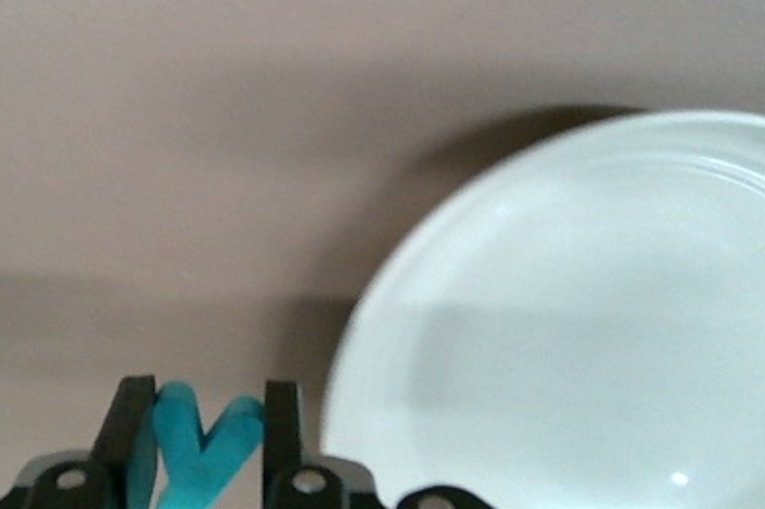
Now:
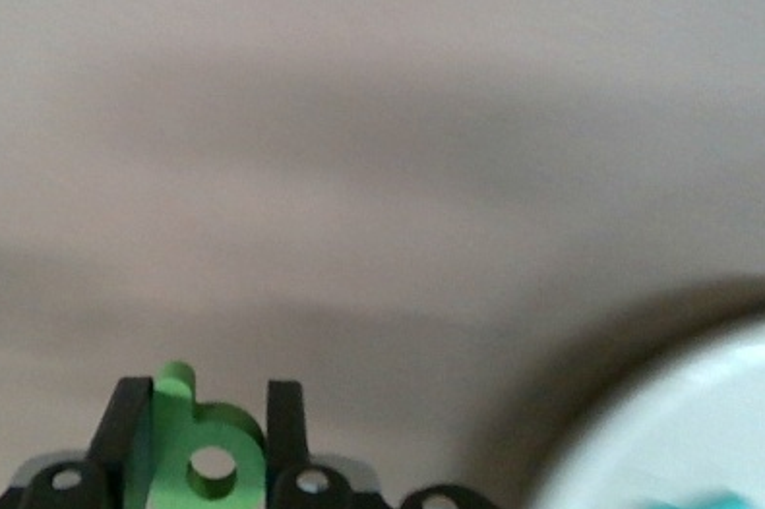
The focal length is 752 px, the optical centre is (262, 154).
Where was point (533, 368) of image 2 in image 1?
[349, 231]
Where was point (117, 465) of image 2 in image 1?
on the gripper
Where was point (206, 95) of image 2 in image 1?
out of view
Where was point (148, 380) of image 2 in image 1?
on the gripper
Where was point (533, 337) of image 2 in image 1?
[343, 198]
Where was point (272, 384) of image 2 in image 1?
on the gripper
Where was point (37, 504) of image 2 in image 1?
on the gripper
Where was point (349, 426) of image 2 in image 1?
[167, 309]
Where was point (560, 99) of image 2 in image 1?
out of view
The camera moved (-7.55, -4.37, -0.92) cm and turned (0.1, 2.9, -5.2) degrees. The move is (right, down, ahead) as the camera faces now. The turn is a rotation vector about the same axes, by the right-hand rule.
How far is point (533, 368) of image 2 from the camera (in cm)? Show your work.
Same point in image 1: (349, 231)
Lens distortion: small
Without the rotation = (349, 231) rotated by (-0.1, -2.9, 5.2) degrees = (303, 238)
Parallax in x = 303 - 533 = -230 px
Pixels from centre = 303 - 262 = 41 px
Depth = (focal length · move right - pixels from centre · move ahead) / parallax = (752 · (-7.55) - 41 · (-0.92)) / (-230) = (-5677.6 - (-37.72)) / (-230) = -5639.88 / (-230) = 24.5 cm
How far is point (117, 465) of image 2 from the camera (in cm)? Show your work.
Same point in image 1: it moves with the camera, so can't triangulate
Estimated depth ≈ 12.6 cm
